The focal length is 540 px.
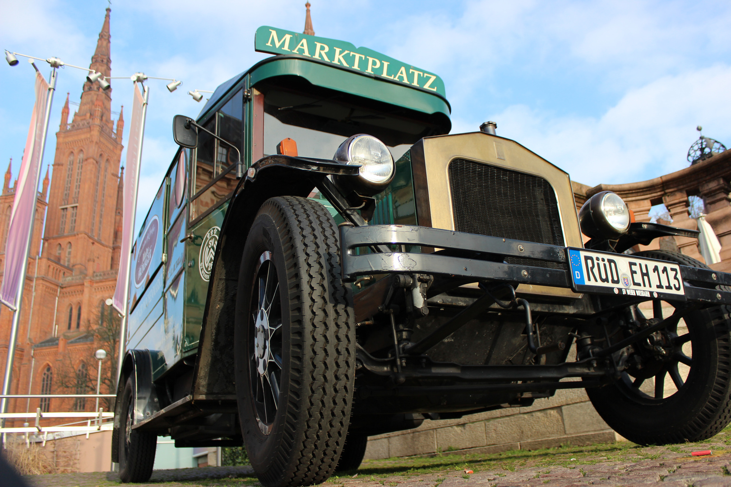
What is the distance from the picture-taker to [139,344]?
18.6ft

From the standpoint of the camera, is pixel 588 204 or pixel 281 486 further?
pixel 588 204

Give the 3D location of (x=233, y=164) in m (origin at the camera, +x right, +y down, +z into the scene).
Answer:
(-0.87, -0.53, 3.58)

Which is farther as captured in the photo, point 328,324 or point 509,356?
point 509,356

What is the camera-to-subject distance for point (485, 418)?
19.6 ft

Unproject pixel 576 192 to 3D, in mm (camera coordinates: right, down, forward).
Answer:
(3258, -784, 8320)

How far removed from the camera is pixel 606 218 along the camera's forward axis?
3088mm

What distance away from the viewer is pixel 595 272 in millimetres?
2406

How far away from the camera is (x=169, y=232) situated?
15.0 feet

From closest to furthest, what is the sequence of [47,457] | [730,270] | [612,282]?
1. [612,282]
2. [730,270]
3. [47,457]

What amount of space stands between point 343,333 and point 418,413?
1.50 meters

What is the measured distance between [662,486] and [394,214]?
6.30 ft

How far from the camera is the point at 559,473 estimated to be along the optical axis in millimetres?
2295

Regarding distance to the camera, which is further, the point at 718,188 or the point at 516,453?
the point at 718,188

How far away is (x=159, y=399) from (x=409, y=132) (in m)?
2.87

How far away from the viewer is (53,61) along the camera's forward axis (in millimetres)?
16812

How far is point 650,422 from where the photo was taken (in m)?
3.29

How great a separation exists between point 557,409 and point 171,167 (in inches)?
169

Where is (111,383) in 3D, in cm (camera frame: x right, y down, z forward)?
(-1624, 892, 3441)

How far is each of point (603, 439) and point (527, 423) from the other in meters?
0.92

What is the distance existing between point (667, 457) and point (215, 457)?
559 inches

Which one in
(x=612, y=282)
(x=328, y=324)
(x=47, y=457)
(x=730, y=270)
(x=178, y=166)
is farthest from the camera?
(x=47, y=457)

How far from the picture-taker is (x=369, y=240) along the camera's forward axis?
2084mm
